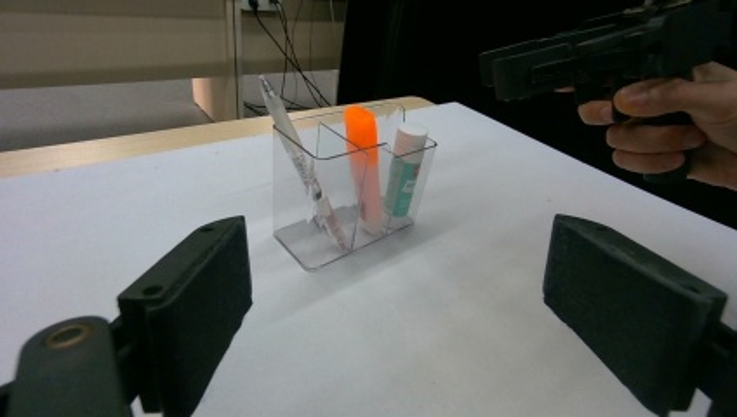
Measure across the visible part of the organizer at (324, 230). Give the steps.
Real size ≈ 13.0 cm
Edge pixels: (273, 187), (423, 187)
Apparent size = 423 − 273 = 150 px
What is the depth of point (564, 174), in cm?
51.6
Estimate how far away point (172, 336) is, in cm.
6.6
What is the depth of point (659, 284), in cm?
6.6
